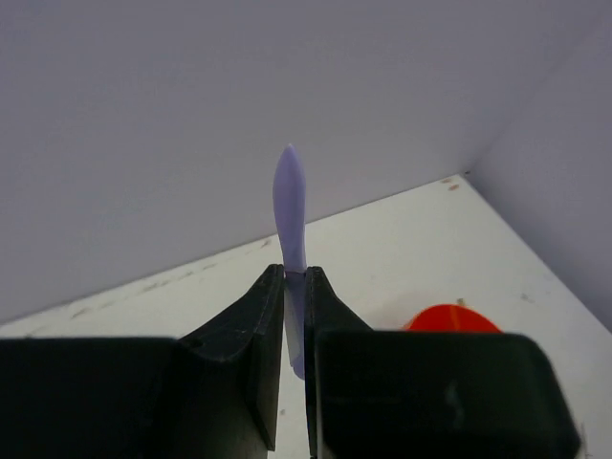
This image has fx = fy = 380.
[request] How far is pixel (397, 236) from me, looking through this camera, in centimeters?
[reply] 57.6 centimeters
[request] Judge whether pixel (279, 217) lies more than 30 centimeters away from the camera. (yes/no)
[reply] no
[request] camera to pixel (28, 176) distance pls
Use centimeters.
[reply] 25.8 centimeters
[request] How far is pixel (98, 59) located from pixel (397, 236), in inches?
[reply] 17.9 inches
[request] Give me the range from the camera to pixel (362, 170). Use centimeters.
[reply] 49.7 centimeters
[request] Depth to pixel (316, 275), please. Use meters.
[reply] 0.131 meters
